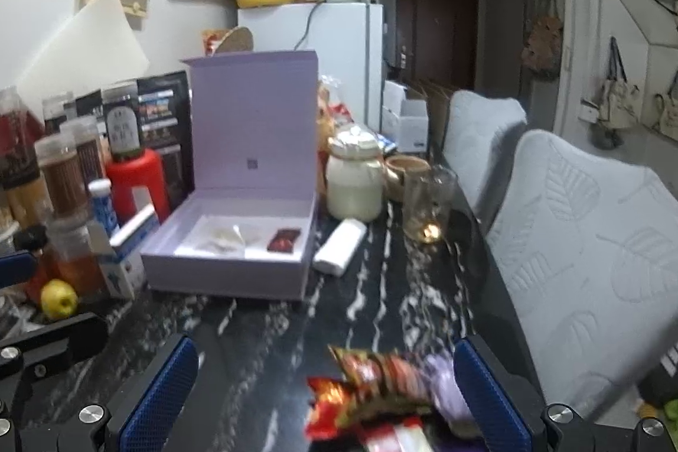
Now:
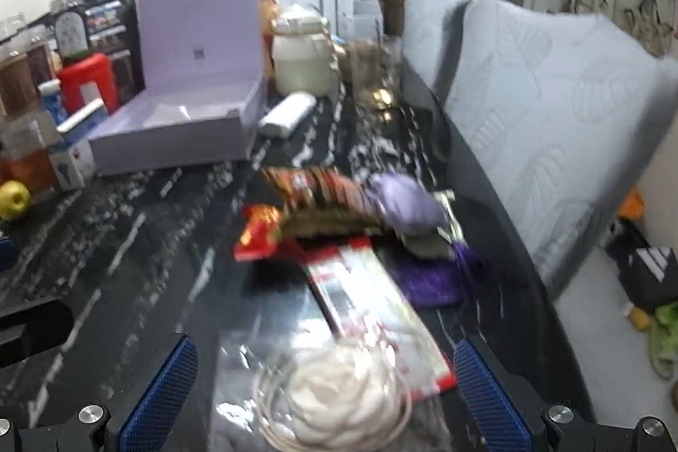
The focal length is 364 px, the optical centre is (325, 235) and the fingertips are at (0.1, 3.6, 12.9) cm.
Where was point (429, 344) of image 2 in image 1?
out of view
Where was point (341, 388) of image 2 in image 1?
out of view
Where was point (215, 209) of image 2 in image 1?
[274, 362]
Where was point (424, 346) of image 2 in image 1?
out of view
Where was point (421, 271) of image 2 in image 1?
[460, 450]
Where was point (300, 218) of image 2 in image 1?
[365, 407]
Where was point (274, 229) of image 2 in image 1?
[341, 414]
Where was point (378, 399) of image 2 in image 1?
out of view
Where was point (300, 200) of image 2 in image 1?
[367, 392]
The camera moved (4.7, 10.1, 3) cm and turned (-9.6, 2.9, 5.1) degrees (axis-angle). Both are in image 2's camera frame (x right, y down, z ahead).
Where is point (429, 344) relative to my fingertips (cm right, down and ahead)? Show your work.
In image 1: out of view, so can't triangulate
Depth ≈ 20.9 cm
Right of the camera ≈ 6.3 cm
Down from the camera ≈ 6.6 cm
From the fingertips = (right, down, depth) − fingertips = (6.3, 6.6, 20.9) − (0.1, 3.6, 12.9) = (6.2, 3.0, 8.0) cm
If I closed now, would that point be between the fingertips? no
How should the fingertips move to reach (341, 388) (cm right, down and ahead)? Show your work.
In image 1: out of view, so can't triangulate
Depth ≈ 17.8 cm
Right of the camera ≈ 0.8 cm
Down from the camera ≈ 7.9 cm
From the fingertips = (right, down, depth) − fingertips = (0.8, 7.9, 17.8) − (0.1, 3.6, 12.9) = (0.7, 4.3, 4.9) cm
If I closed now, would that point be between the fingertips? no
